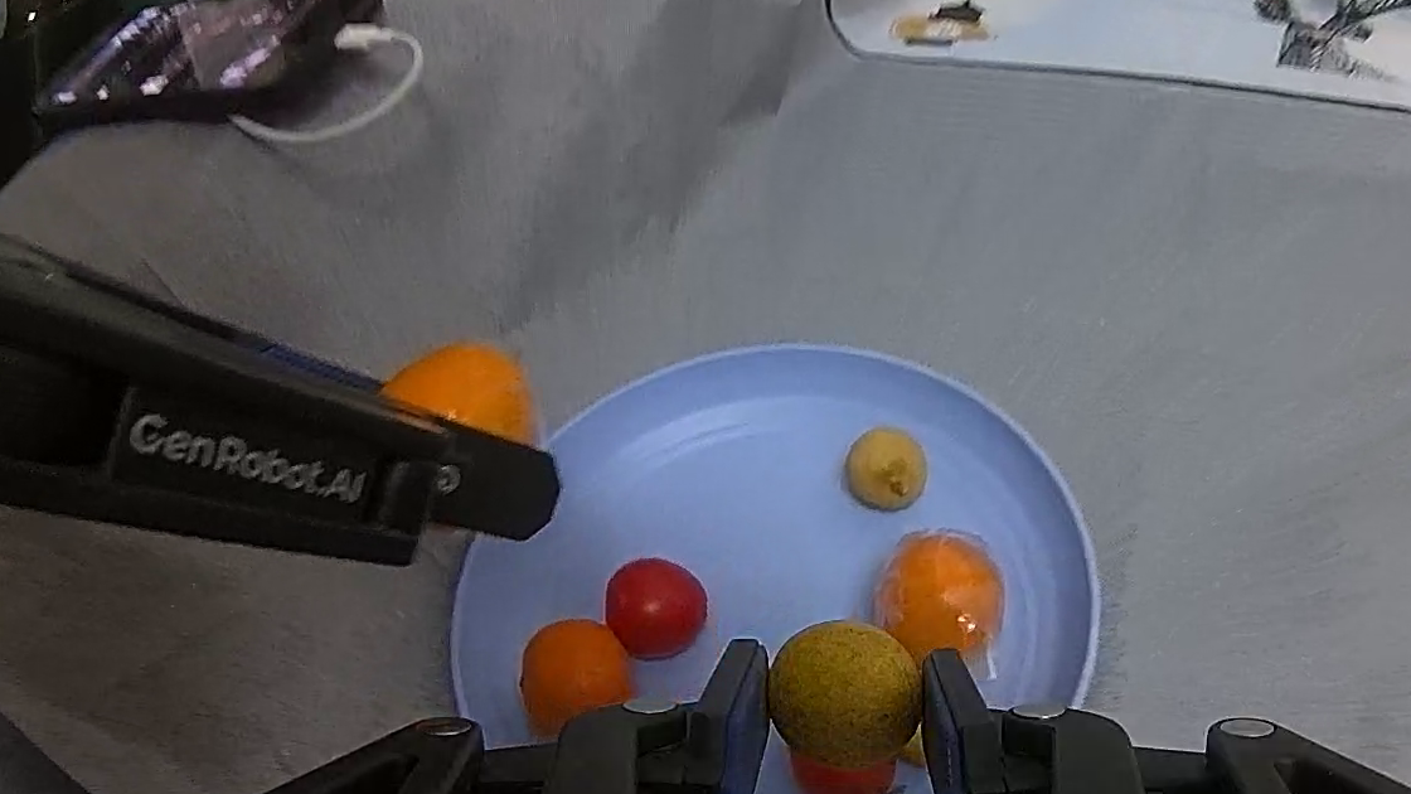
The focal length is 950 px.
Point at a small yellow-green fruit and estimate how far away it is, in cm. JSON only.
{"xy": [887, 461], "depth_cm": 31.0}
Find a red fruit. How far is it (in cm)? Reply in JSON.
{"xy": [655, 604], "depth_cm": 27.7}
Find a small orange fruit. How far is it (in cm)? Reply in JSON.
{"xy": [572, 667], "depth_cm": 25.4}
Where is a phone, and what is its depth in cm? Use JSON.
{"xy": [236, 52], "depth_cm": 26.8}
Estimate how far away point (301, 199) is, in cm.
27.2
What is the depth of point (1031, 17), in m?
0.56
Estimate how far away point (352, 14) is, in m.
0.28
